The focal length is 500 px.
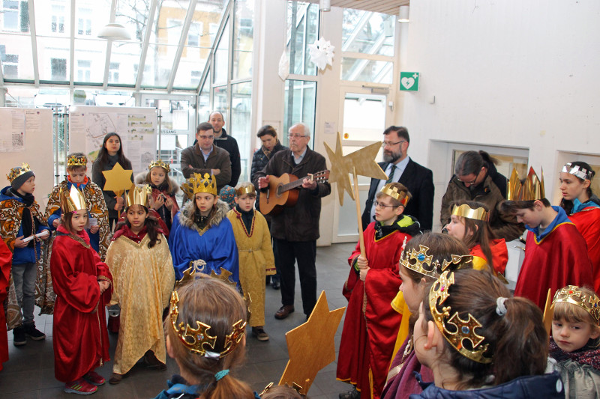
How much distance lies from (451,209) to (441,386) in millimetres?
1859

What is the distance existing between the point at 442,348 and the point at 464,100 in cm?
494

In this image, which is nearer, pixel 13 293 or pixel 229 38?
pixel 13 293

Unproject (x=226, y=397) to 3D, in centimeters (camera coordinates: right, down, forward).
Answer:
(-21, 56, 141)

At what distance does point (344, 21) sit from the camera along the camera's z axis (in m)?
7.59

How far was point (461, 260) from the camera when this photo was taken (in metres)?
2.01

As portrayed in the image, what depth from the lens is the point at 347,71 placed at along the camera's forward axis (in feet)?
25.5

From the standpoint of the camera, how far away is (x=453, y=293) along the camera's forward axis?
1.32 m

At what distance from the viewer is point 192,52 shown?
9891 mm

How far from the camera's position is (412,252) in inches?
82.0

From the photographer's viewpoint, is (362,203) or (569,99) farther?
(362,203)

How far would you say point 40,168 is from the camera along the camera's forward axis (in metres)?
6.85

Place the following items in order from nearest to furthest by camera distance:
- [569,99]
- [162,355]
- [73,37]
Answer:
[162,355] < [569,99] < [73,37]

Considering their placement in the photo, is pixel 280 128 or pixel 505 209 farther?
pixel 280 128

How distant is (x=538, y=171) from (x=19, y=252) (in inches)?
189

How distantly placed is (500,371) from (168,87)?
33.3 ft

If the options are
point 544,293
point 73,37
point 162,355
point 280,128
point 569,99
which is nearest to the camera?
point 544,293

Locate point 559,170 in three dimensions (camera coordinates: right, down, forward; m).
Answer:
(2.49, -0.28, 4.79)

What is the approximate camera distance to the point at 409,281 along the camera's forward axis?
2080mm

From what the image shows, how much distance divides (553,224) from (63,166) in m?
7.95

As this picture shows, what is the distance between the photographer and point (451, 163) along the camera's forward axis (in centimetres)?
640

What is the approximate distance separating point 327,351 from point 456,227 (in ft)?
3.89

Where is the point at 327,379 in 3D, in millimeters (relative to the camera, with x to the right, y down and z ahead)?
(206, 1358, 3762)
